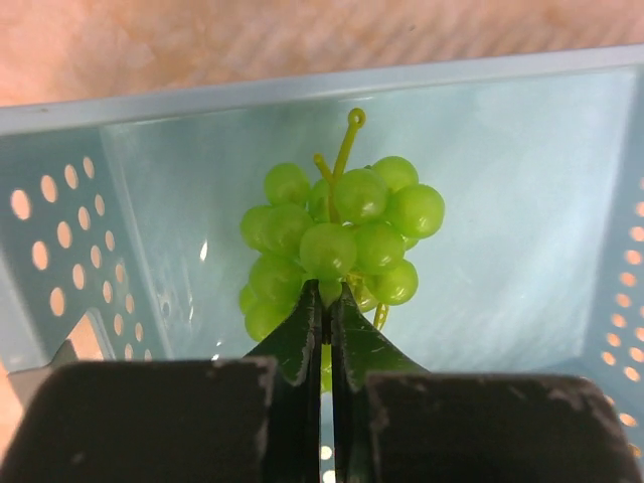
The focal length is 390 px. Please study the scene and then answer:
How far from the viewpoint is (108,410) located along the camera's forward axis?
0.105ft

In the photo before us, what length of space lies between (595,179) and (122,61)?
246mm

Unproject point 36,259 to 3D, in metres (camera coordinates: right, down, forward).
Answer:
(-0.077, 0.005, 0.103)

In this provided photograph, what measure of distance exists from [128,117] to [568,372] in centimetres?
30.6

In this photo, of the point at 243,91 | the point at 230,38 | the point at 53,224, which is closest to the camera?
the point at 243,91

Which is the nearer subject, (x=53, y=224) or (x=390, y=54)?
(x=53, y=224)

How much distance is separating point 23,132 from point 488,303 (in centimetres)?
23.2

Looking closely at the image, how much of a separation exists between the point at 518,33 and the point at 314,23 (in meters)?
0.10

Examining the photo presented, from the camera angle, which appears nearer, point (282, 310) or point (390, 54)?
point (282, 310)

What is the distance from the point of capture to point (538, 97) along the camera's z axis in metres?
0.20

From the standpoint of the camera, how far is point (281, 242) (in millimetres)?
137

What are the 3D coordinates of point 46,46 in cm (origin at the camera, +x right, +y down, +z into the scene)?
(-10.5, -7.3, 14.5)

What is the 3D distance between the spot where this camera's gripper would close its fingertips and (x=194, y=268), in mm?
76

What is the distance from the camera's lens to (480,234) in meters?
0.22

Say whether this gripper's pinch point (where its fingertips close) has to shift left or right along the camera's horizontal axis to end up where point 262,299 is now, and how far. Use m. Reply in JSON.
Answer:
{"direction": "left", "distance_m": 0.025}

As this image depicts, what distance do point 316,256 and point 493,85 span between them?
0.420 feet

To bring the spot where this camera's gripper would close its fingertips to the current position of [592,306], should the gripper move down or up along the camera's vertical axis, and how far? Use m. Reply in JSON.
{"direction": "down", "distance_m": 0.024}

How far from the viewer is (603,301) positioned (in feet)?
0.82

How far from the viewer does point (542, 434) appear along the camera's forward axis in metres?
0.03

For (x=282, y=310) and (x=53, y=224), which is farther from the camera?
(x=282, y=310)

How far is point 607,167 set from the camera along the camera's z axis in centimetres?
22.1

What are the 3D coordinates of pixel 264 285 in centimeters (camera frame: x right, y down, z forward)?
(-2.3, 1.5, 14.1)

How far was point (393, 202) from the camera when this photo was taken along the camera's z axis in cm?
14.7

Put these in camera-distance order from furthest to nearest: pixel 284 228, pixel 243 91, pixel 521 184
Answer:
1. pixel 521 184
2. pixel 284 228
3. pixel 243 91

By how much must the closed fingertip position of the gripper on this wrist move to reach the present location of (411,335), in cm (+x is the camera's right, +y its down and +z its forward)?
(4.9, 3.6, 8.4)

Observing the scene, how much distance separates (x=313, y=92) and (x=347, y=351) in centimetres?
6.2

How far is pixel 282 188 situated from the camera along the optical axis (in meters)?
0.15
